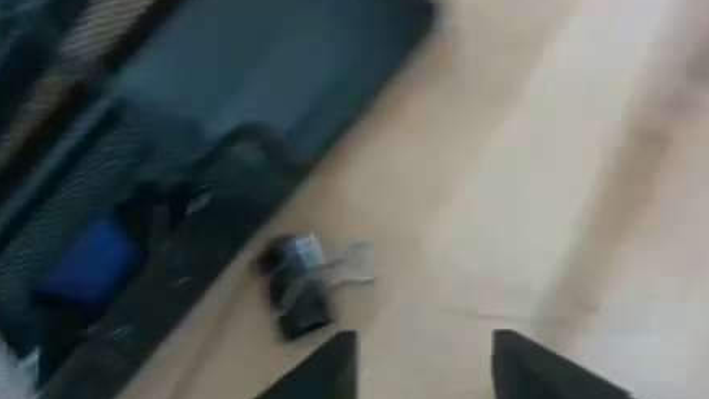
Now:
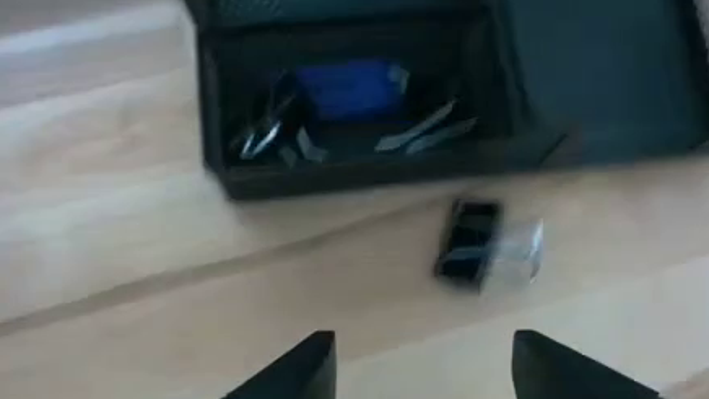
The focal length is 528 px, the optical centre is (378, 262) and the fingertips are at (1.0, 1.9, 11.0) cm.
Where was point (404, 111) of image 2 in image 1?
[140, 240]
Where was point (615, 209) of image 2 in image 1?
[395, 147]
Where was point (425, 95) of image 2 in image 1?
[134, 214]
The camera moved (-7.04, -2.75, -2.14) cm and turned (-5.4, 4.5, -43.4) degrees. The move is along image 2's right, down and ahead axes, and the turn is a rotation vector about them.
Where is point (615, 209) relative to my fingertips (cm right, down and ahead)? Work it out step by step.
Same point in image 1: (395, 147)
Lens distortion: small
Corrected for the turn = (395, 147) rotated by (5.4, -4.5, 43.4) degrees = (451, 128)
Shift in x = 451 − 615 = -164 px
Pixels from centre = 451 − 378 = 73 px
Depth = (focal length × move right − pixels from centre × move ahead) ÷ shift = (528 × (-7.04) − 73 × (-2.14)) ÷ (-164) = (-3717.12 − (-156.22)) ÷ (-164) = -3560.9 ÷ (-164) = 21.7 cm
Right of the camera = (x − centre x) × depth ÷ focal length = (615 − 378) × 21.7 ÷ 528 = 9.7 cm
Down from the camera = (y − centre y) × depth ÷ focal length = (209 − 262) × 21.7 ÷ 528 = -2.2 cm
From the fingertips = (right, down, depth) − fingertips = (9.7, -2.2, 21.7) − (1.0, 1.9, 11.0) = (8.7, -4.1, 10.7) cm
Would the fingertips close on that exact spot? no
